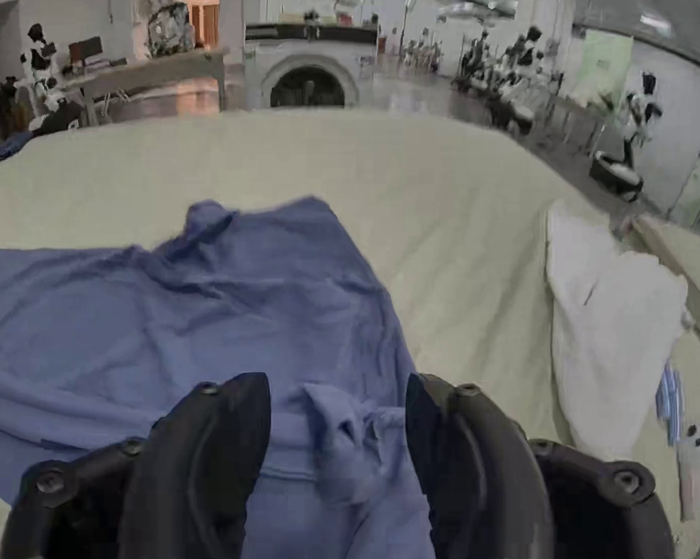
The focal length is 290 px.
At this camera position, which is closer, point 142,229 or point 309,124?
point 142,229

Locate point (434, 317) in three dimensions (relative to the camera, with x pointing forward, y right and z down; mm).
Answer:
(265, 80, 36)

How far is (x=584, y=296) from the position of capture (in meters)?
0.28

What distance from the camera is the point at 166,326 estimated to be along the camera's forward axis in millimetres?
224

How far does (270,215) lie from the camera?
30.3 centimetres

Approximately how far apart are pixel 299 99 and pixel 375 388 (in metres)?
1.32

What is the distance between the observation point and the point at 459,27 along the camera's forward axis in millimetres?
4751

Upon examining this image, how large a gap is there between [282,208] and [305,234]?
0.05 meters

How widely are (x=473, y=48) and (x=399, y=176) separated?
6863mm

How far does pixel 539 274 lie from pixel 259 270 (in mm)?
329

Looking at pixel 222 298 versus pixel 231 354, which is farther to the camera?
pixel 222 298

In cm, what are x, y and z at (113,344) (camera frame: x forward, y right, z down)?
(20.1, -21.2, 6.5)

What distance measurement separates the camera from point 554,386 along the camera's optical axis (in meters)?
0.22

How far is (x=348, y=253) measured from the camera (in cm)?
29.4

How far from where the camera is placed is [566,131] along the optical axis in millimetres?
3638

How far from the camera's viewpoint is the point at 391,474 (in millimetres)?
169

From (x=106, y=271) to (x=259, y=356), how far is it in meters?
0.21

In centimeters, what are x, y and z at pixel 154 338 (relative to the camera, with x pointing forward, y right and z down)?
(21.4, -17.0, 5.6)

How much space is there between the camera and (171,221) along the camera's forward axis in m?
0.32

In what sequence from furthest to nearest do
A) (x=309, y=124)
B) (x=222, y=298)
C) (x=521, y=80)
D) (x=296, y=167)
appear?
(x=521, y=80) → (x=309, y=124) → (x=296, y=167) → (x=222, y=298)

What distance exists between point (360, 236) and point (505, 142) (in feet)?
2.30

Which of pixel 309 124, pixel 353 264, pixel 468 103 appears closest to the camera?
pixel 353 264

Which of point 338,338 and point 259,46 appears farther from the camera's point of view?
point 259,46
